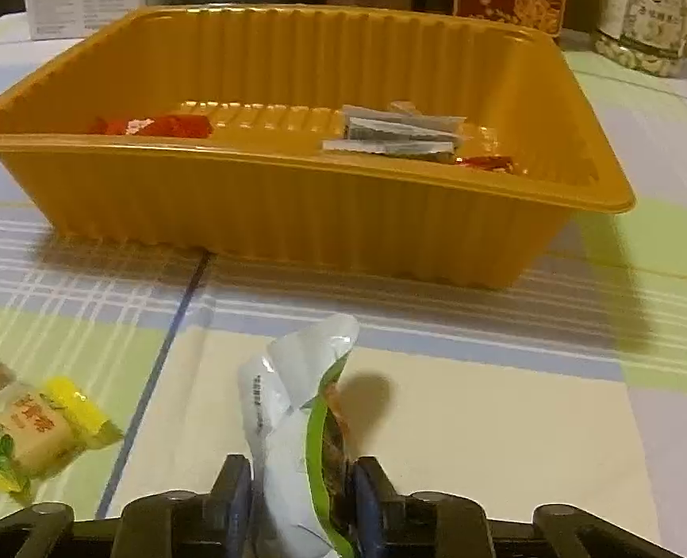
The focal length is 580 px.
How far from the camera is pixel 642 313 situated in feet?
0.780

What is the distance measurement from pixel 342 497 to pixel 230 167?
0.126 meters

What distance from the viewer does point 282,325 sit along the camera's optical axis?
22.2cm

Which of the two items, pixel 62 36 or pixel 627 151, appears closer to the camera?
pixel 627 151

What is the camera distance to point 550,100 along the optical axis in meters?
0.274

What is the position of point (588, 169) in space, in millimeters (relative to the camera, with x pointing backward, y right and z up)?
(-207, 92, 42)

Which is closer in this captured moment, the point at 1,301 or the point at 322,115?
the point at 1,301

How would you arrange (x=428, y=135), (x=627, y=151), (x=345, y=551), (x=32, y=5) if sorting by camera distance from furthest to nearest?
(x=32, y=5) → (x=627, y=151) → (x=428, y=135) → (x=345, y=551)

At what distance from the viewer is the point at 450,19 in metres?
0.339

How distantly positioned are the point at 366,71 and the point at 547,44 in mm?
113

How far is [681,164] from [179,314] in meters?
0.341

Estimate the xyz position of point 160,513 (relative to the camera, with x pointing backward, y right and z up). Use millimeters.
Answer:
(-82, -27, -35)

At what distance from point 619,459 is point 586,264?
10.8 centimetres

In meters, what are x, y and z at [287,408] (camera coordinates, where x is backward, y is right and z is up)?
(-0.130, -0.012, -0.029)

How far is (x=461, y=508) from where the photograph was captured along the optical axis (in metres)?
0.087

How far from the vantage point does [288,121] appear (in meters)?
0.358

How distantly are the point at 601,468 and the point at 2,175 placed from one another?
334 mm

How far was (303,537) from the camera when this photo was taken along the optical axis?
0.350 feet

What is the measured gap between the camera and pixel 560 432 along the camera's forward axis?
187mm

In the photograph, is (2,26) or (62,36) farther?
(2,26)

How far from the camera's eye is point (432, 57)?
0.347 metres

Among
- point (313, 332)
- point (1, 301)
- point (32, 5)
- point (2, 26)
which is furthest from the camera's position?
point (2, 26)

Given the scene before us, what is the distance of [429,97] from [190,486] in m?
0.279
